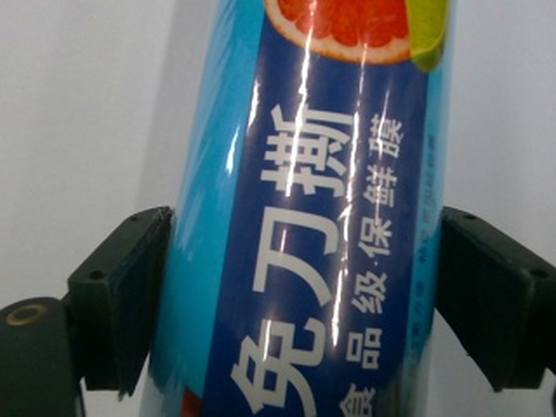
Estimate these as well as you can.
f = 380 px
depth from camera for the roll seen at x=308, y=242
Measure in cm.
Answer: It's 5.6 centimeters away.
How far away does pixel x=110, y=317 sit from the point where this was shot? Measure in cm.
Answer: Approximately 6.4 centimeters.
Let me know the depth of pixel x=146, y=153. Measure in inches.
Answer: About 4.9 inches from the camera.
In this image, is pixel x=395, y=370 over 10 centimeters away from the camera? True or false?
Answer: false
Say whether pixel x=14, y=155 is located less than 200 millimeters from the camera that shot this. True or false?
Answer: true
